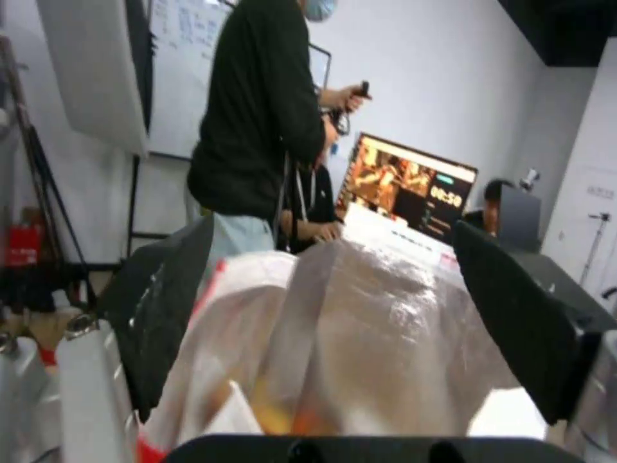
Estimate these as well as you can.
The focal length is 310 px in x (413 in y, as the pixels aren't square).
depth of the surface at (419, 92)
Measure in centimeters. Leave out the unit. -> 367.5
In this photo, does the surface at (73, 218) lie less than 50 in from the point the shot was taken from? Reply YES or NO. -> NO
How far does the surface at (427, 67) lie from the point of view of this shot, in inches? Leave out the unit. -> 143.7
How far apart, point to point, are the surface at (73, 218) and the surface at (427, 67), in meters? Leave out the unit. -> 3.727
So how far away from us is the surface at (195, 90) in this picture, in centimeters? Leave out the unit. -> 241.7
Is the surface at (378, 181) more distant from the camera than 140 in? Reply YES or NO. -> NO
